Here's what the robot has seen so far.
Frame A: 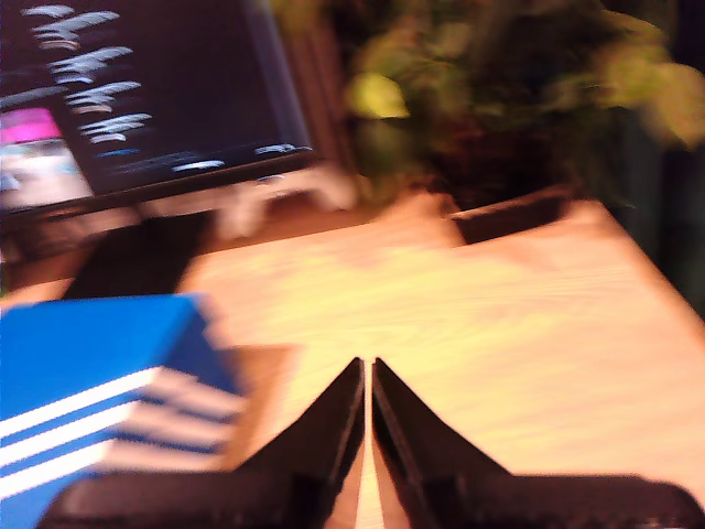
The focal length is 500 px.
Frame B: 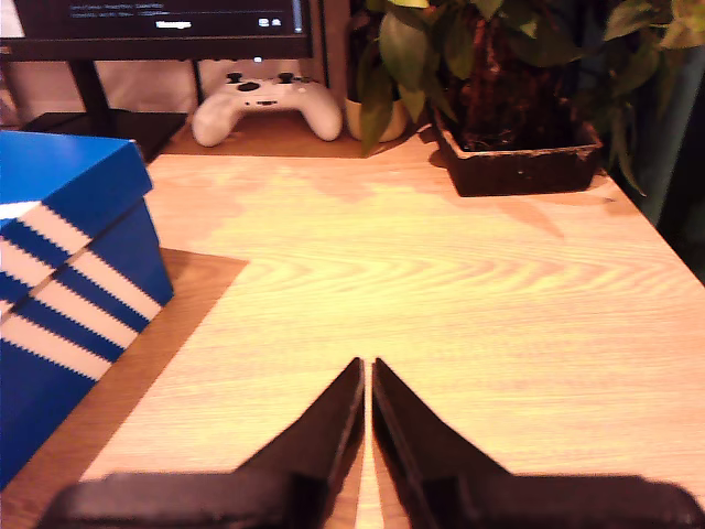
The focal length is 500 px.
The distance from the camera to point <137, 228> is 0.294 m.
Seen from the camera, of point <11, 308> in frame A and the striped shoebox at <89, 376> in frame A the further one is point <11, 308> in frame A.
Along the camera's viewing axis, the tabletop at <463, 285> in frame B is 0.349 m out.
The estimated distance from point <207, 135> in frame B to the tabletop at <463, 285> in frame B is 0.335 m.
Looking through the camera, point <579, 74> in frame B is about 0.590 m away.
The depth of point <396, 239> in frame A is 0.555 m.
